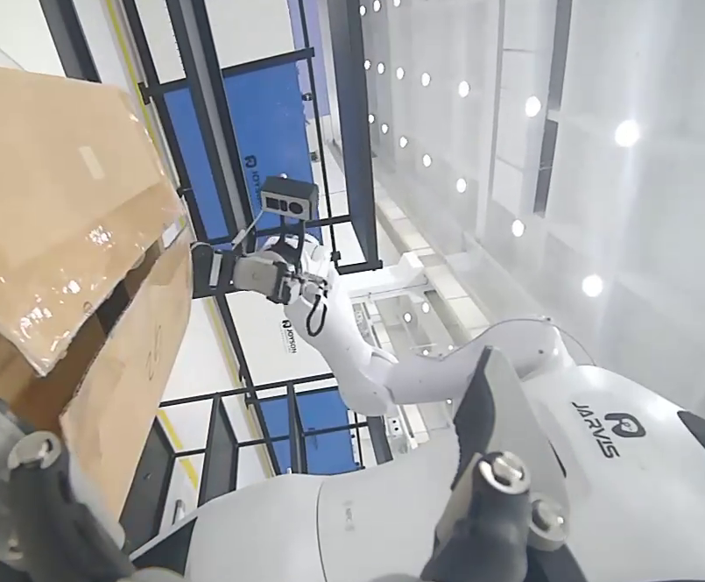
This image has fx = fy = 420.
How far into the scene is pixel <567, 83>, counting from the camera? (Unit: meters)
That's 5.312 m.
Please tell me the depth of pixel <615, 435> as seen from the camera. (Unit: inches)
16.7 in, roughly.
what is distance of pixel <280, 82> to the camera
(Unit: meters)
Estimated at 2.818 m.
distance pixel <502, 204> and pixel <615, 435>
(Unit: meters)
Somewhere around 6.074 m.
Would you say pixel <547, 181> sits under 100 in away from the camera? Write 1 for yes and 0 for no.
0
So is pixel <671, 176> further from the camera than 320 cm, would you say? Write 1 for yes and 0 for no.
1
